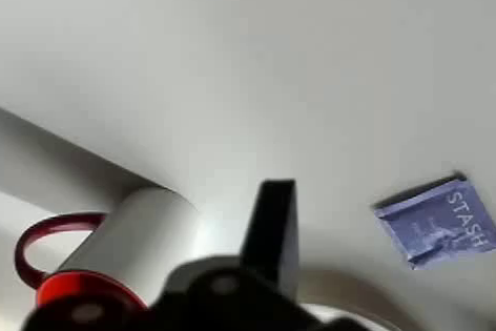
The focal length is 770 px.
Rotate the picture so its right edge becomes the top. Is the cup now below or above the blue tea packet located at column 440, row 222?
below

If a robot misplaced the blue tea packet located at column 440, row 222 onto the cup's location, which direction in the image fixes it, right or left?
right

